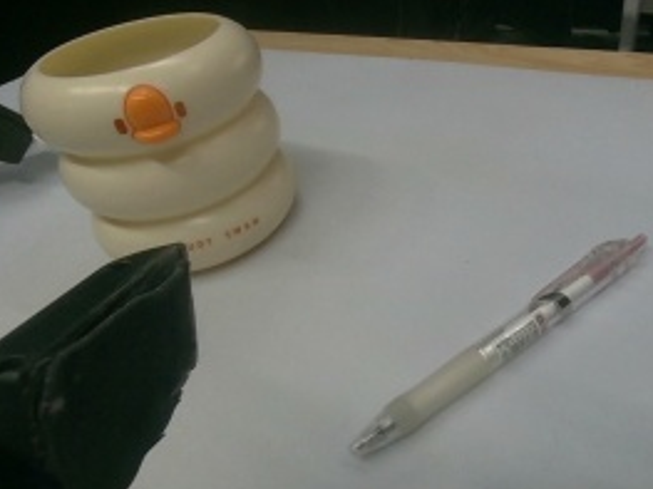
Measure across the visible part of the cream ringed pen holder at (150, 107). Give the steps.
Physical span ≈ 9.6 cm
Edge pixels: (60, 174), (275, 115)
Apparent span = √((275 - 60)² + (174 - 115)²) = 223 px
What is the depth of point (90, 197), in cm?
23.0
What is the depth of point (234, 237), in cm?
24.9
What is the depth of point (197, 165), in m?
0.226
